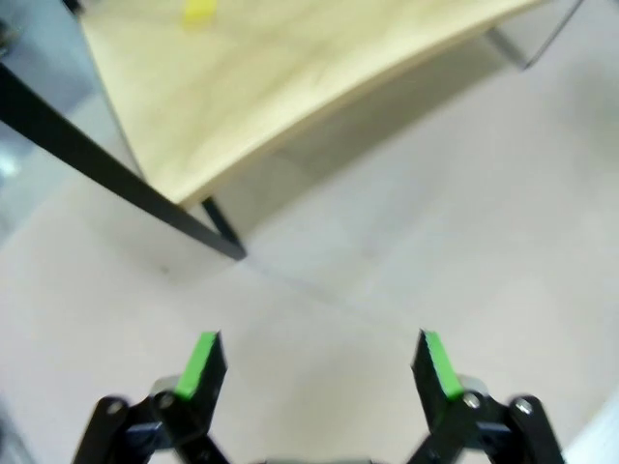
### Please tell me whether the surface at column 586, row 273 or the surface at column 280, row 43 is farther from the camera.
surface at column 586, row 273

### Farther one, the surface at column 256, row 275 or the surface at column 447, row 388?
surface at column 256, row 275

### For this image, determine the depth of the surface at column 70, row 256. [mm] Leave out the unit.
322

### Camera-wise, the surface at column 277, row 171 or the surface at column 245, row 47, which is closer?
surface at column 245, row 47

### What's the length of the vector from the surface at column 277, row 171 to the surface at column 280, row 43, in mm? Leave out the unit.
166

